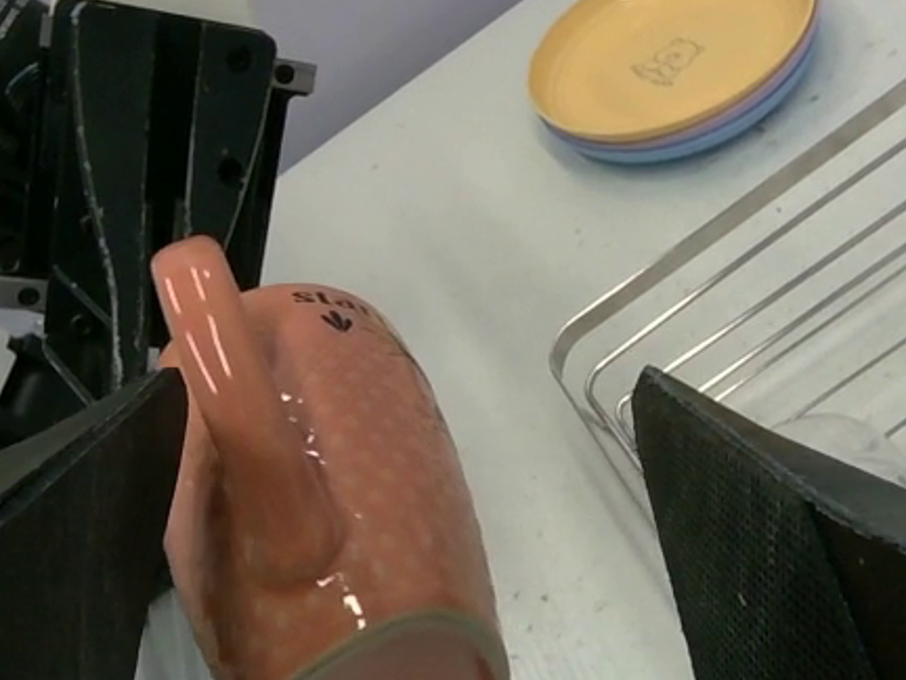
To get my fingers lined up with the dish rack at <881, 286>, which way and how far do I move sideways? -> 24.8 centimetres right
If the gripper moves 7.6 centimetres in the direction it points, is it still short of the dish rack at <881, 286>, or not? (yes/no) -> yes
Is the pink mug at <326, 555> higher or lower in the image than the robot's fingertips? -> lower
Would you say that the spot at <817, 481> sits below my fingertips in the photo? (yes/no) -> yes
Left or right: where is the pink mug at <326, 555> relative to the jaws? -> left
